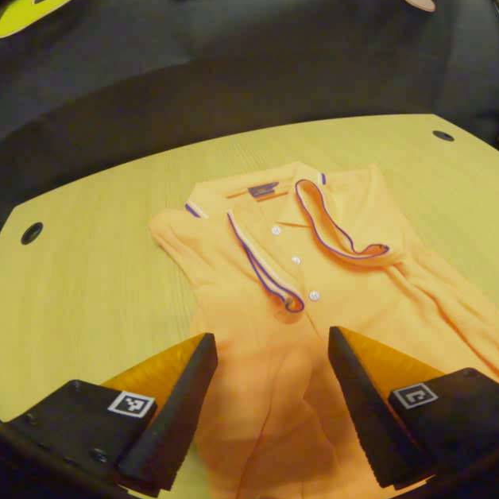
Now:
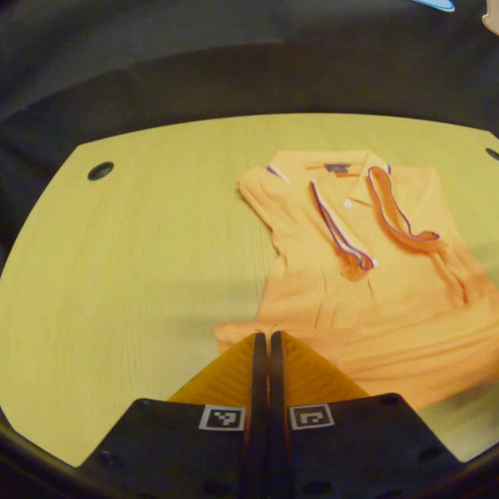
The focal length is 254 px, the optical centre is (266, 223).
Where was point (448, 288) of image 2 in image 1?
[416, 304]
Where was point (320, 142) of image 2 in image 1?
[244, 164]
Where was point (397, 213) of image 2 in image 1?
[335, 229]
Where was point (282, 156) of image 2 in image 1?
[200, 189]
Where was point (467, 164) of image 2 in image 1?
[414, 152]
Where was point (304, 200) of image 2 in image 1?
[223, 237]
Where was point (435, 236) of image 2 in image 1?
[383, 248]
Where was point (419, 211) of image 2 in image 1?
[364, 220]
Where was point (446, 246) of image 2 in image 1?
[402, 256]
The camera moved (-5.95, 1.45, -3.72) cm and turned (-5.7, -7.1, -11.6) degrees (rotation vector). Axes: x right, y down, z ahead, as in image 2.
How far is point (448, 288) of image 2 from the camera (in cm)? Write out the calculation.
In image 1: (416, 304)
Lens distortion: too large to triangulate
Depth by eye: about 22.1 cm
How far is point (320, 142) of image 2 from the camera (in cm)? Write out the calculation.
In image 1: (244, 164)
Lens distortion: too large to triangulate
Depth by eye: about 44.3 cm
